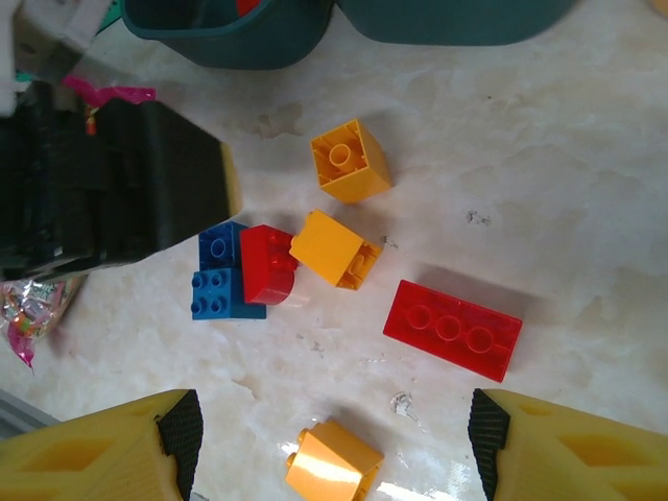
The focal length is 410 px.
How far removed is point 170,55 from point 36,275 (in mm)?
289

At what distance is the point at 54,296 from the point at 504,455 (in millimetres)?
392

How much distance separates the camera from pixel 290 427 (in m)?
0.264

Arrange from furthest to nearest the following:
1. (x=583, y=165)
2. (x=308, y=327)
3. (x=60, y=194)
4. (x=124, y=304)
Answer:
(x=124, y=304), (x=308, y=327), (x=583, y=165), (x=60, y=194)

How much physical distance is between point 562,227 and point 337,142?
0.426 feet

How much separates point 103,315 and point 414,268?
0.925ft

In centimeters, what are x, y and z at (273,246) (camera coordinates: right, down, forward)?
(-3.8, -0.5, 26.2)

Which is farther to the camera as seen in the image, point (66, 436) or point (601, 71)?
point (601, 71)

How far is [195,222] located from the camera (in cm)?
16.9

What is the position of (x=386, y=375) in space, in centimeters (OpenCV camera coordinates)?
(3.1, 7.1, 24.2)

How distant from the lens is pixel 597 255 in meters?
0.204

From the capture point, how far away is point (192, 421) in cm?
8.8

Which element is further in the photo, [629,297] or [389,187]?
[389,187]

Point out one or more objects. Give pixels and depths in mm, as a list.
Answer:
- small orange plastic block [332,464]: 214 mm
- long flat red brick [452,329]: 208 mm

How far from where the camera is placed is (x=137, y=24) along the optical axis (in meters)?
0.303

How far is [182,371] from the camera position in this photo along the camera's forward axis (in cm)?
31.1

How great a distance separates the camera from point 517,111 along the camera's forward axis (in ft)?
0.761

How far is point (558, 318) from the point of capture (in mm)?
207
